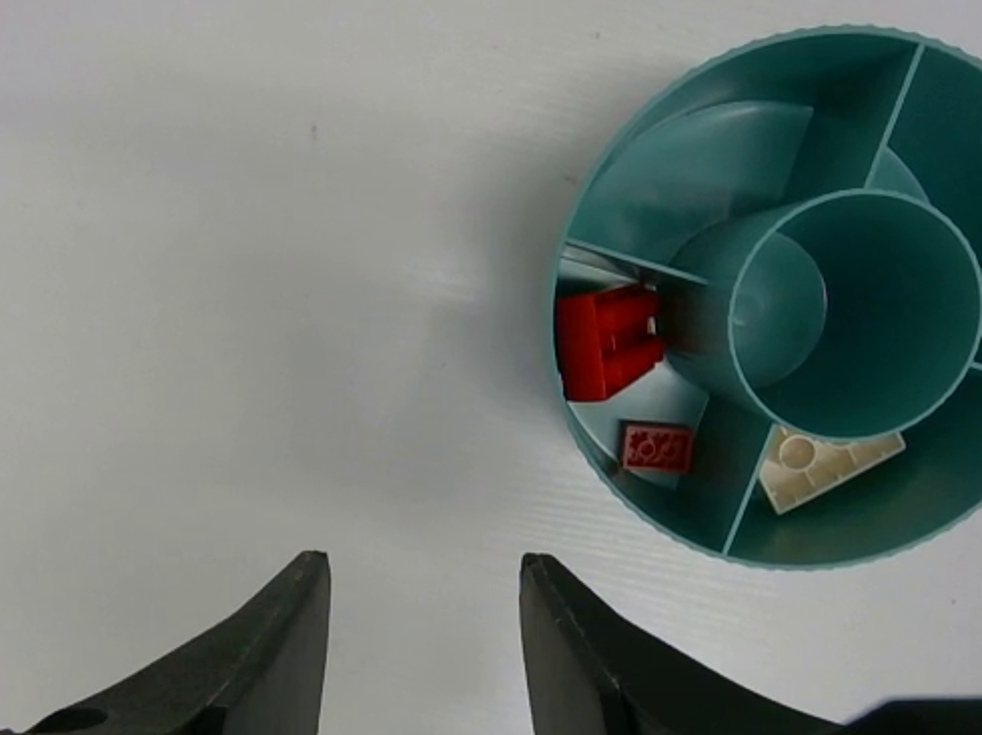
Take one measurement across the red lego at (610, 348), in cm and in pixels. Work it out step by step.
Actual size ≈ 3.0 cm
Opposite edges: (601, 293), (618, 391)
Apparent size = √((618 − 601)² + (391 − 293)²) = 99 px
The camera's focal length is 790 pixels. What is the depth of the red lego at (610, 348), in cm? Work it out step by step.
Depth = focal length × actual size ÷ apparent size = 790 × 3.0 ÷ 99 = 23.9 cm
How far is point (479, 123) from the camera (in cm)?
30.0
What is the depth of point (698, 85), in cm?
22.9
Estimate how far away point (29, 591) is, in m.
0.35
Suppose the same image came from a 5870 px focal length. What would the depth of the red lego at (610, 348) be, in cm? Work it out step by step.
Depth = focal length × actual size ÷ apparent size = 5870 × 3.0 ÷ 99 = 177.9 cm
